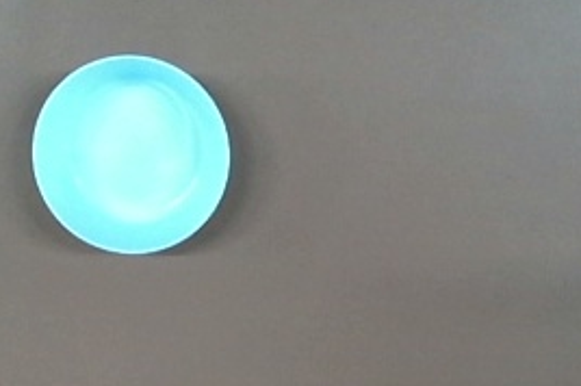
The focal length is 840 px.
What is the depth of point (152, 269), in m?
0.576
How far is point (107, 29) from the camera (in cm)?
53.4
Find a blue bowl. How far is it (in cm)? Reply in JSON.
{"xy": [128, 152], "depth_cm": 55.2}
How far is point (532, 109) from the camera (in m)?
0.557
